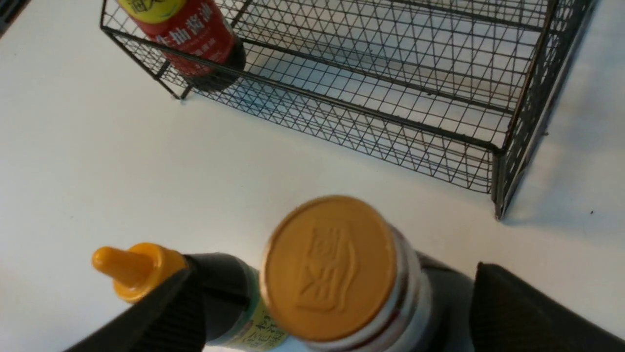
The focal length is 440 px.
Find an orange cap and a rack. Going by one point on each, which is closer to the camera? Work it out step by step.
Orange cap: at (328, 272), depth ≈ 10.0 cm
Rack: at (420, 81), depth ≈ 41.2 cm
Comparison: 10.0 < 41.2
Closer to the camera: orange cap
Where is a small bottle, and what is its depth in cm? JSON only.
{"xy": [241, 329], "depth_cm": 27.0}
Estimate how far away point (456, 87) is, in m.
0.400
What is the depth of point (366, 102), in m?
0.429
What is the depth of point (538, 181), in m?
0.346
